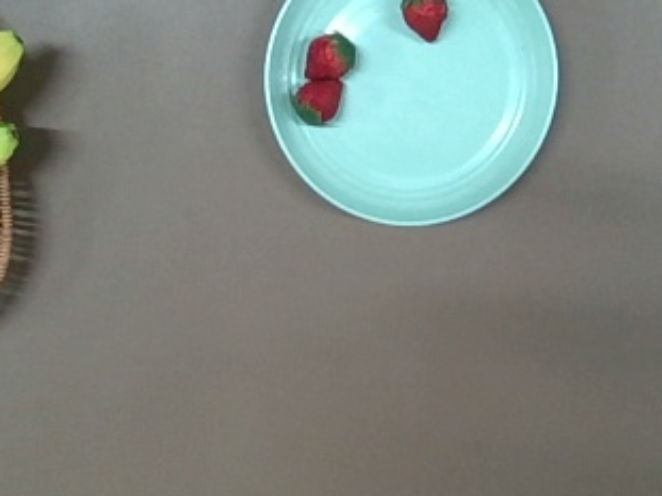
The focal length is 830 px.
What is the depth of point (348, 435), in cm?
64.2
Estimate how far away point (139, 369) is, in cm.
63.4
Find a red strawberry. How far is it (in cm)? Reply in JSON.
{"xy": [424, 1], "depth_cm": 54.0}
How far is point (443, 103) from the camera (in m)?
0.579
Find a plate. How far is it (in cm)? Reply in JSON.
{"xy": [437, 126], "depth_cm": 58.2}
